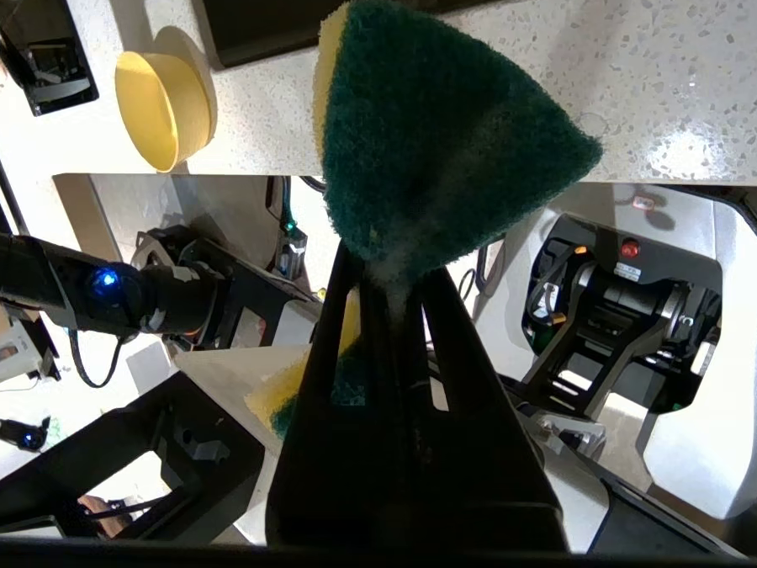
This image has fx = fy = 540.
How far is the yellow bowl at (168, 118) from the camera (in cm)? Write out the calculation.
Physical size ≈ 10.2 cm
Opposite edges: (143, 54), (184, 158)
Size in pixels = √((184 − 143)² + (158 − 54)²) = 112 px
Distance from the camera = focal length × physical size / size in pixels = 540 × 10.2 / 112 = 49.2 cm
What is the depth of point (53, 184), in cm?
116.1
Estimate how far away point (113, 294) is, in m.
0.572
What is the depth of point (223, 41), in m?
0.522
